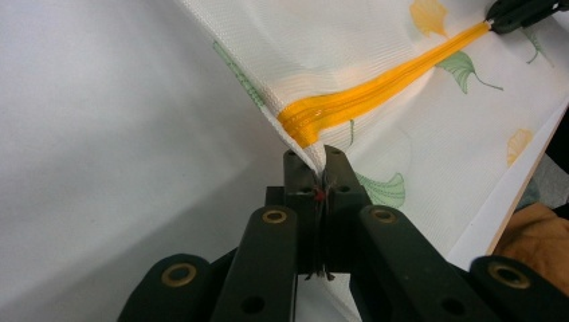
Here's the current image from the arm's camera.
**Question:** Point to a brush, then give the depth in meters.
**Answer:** No brush in this image

